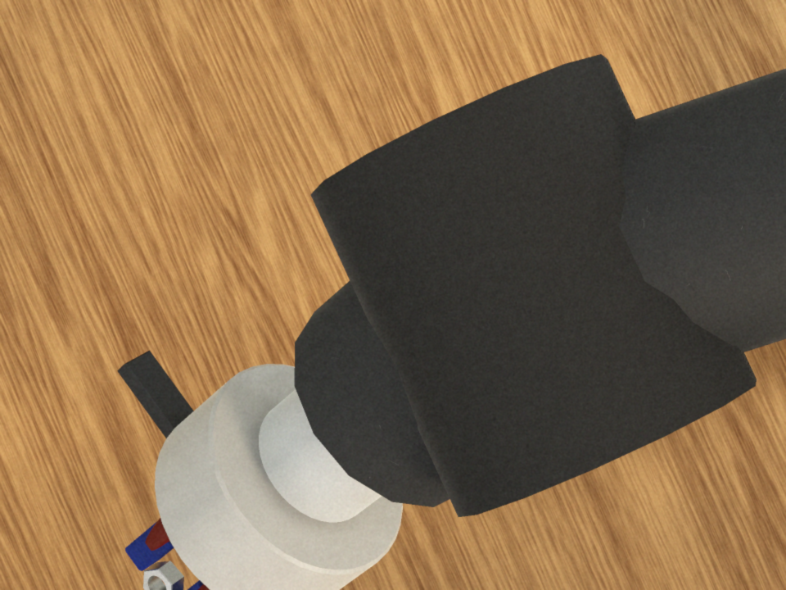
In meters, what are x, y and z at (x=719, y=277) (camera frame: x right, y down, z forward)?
(0.087, -0.005, 0.535)

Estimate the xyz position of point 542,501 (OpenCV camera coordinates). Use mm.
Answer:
(78, 107, 1046)

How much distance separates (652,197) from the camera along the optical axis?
537 mm

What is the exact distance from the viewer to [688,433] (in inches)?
41.26

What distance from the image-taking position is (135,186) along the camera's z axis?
1053 millimetres

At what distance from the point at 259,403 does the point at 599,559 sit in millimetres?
438

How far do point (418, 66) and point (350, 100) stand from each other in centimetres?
4.0

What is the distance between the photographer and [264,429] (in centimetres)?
63.4

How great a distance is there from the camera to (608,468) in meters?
1.05

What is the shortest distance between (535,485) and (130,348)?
54.5 centimetres

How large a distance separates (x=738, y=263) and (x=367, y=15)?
0.55 meters

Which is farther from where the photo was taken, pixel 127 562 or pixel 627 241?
pixel 127 562

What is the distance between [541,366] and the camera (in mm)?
528

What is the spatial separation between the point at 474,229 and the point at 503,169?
17 millimetres

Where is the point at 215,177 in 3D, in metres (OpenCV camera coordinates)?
(-0.093, -0.062, 1.053)

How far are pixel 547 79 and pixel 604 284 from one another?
2.25 inches

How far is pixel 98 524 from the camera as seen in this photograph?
1.04 m

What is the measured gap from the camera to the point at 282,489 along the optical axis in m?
0.63

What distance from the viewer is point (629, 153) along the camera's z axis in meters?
0.55

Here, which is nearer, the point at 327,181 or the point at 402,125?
the point at 327,181
